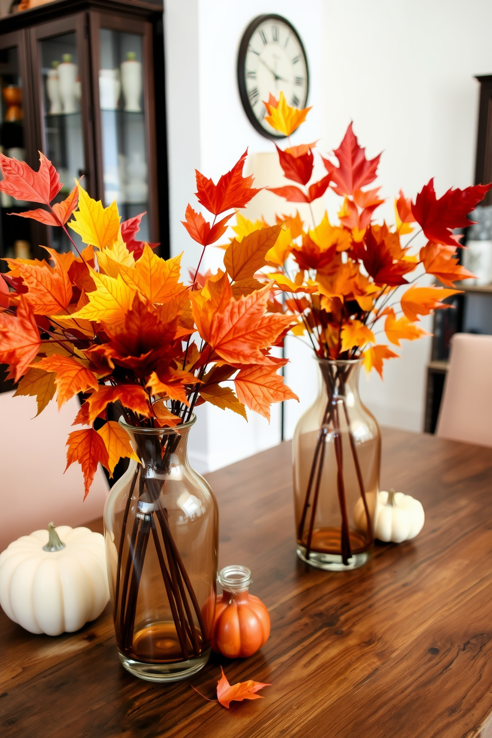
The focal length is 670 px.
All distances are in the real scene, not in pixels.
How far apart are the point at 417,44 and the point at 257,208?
5.13 feet

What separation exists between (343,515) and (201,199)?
1.73 feet

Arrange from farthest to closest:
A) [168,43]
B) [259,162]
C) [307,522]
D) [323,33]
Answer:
[323,33], [168,43], [259,162], [307,522]

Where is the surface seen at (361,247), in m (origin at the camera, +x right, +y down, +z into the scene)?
(0.15, -0.16, 0.87)

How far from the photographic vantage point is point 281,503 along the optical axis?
1.22 m

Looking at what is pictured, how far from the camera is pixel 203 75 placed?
284 centimetres

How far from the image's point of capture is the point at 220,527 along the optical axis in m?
1.13

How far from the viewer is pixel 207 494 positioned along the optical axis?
728 millimetres

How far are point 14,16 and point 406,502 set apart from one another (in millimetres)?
3017

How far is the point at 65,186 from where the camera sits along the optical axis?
319cm

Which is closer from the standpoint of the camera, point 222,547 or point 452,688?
point 452,688

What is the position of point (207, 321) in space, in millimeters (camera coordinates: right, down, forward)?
(-35, -43, 594)

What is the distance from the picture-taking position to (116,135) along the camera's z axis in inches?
117

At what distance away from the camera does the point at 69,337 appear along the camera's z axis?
688 millimetres

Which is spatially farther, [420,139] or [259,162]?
[420,139]

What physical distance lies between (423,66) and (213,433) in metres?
2.09

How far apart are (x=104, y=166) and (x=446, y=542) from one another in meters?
2.40

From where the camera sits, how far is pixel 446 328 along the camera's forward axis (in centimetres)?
318

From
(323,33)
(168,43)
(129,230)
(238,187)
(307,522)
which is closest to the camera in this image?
(238,187)

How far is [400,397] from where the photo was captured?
12.2ft

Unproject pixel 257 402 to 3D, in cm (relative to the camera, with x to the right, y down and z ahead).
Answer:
(1, 3, 62)

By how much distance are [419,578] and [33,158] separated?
286 centimetres
